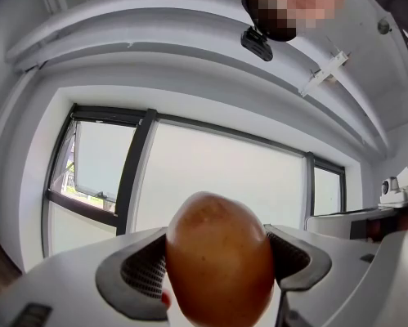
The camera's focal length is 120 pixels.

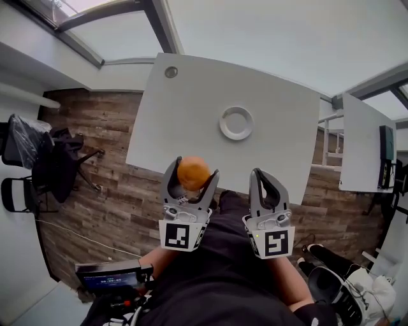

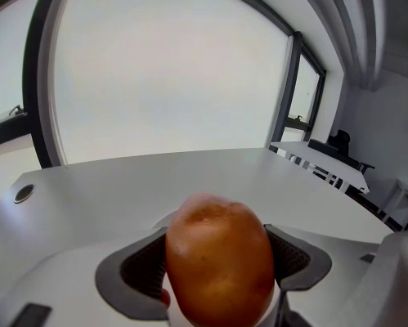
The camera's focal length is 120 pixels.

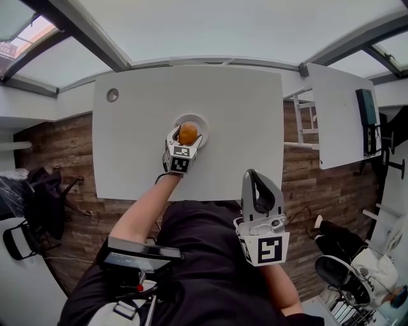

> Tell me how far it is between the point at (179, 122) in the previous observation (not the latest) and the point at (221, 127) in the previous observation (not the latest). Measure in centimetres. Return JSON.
{"result_cm": 29.6}
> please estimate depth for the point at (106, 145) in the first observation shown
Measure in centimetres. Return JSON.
{"result_cm": 97.4}
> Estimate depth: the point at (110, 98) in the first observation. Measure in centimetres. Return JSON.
{"result_cm": 81.9}
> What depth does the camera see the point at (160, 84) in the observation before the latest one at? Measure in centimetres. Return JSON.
{"result_cm": 55.4}
